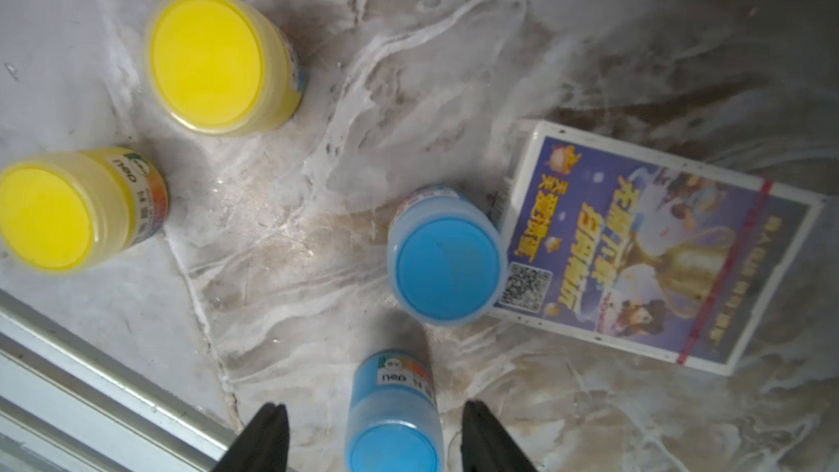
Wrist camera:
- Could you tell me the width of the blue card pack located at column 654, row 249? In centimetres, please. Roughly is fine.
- 6 cm or so.
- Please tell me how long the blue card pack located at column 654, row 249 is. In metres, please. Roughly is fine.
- About 0.09 m, I think.
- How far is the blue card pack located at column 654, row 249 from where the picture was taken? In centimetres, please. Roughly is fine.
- It's 11 cm away.
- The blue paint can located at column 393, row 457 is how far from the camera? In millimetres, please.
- About 116 mm.
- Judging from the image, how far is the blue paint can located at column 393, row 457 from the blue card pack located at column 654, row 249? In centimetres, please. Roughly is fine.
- It's about 10 cm.
